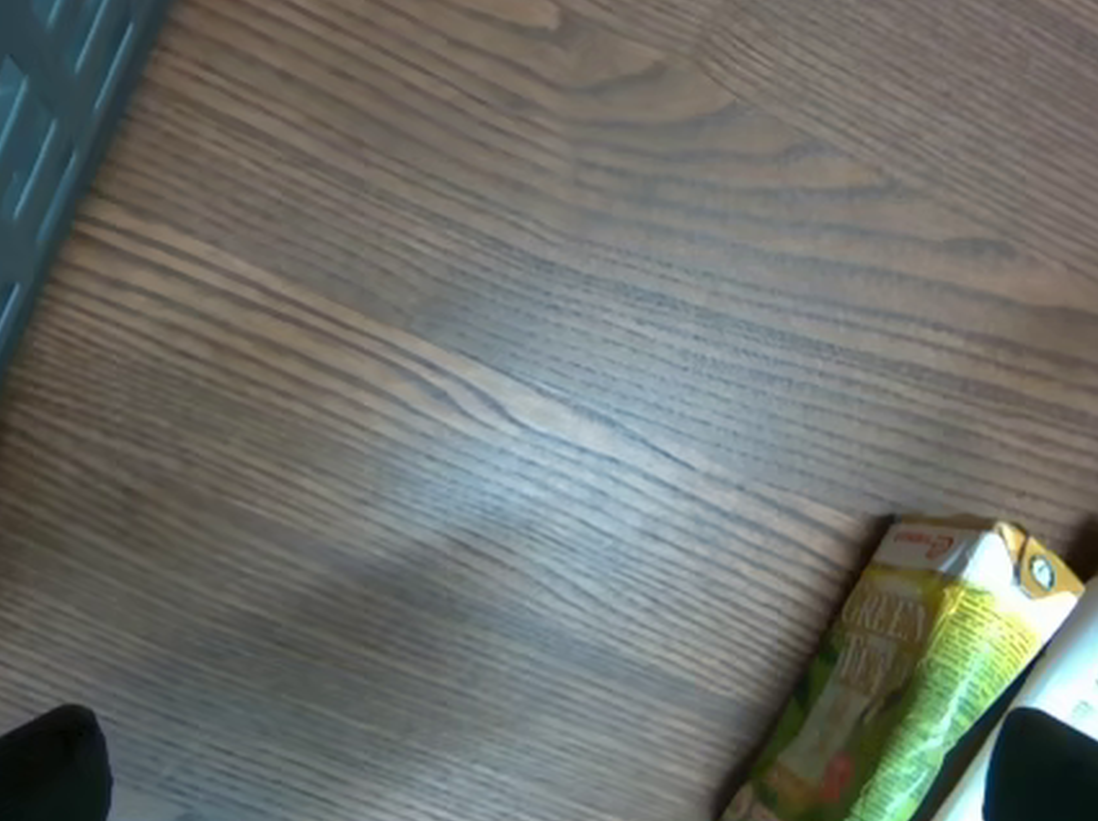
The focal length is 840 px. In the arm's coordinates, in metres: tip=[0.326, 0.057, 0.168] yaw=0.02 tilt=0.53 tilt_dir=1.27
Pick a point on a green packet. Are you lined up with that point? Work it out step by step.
Green packet: pixel (962, 597)
Spot straight below the gripper: (429, 587)
Error right in the image ≈ 0.150 m
Error up in the image ≈ 0.002 m
Image right, in the arm's axes = (cos(yaw), sin(yaw)) = (cos(0.02), sin(0.02)) = (1.000, 0.020)
Image up, in the arm's axes = (-sin(yaw), cos(yaw)) = (-0.020, 1.000)
Move = error right × image right + error up × image up = 0.150 × (1.000, 0.020) + 0.002 × (-0.020, 1.000) = (0.150, 0.005) m
New position = tip + move = (0.326, 0.057) + (0.150, 0.005) = (0.476, 0.062) m
Distance to move = √(0.150² + 0.005²) = 0.150 m
Lined up (within 0.02 m)? 0.150 ≥ 0.02, so no
